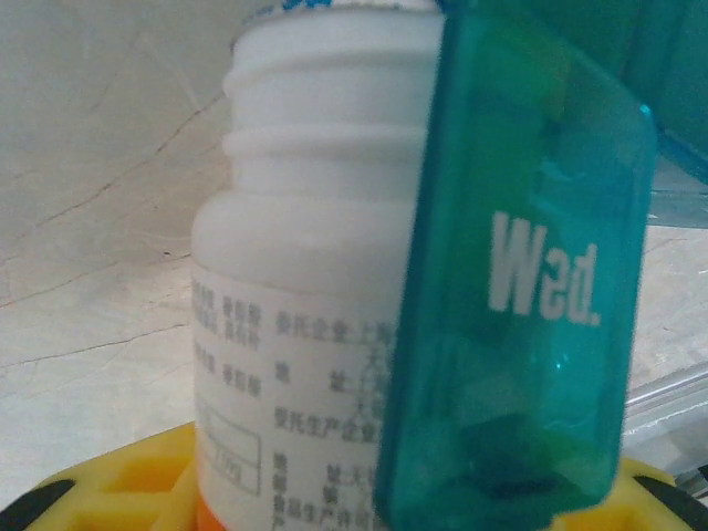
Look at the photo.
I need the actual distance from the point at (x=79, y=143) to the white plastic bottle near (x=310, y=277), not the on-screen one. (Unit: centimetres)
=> Approx. 5.4 centimetres
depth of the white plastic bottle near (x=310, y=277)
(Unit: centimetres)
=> Approx. 4.3 centimetres
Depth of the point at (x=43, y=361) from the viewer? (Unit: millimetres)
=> Approx. 109 millimetres
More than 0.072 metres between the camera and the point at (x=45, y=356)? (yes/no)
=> Yes
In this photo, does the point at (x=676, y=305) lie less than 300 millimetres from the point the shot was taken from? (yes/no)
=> Yes
